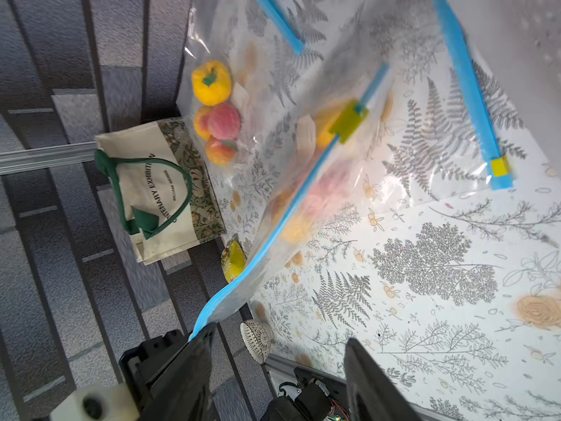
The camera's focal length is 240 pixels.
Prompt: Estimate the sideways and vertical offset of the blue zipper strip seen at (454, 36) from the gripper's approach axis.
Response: It's 15.1 cm right and 12.5 cm up.

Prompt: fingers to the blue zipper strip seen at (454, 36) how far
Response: 26.9 cm, roughly.

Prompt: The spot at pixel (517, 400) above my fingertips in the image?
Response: No.

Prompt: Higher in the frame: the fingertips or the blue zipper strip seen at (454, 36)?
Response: The blue zipper strip seen at (454, 36) is higher in the frame.

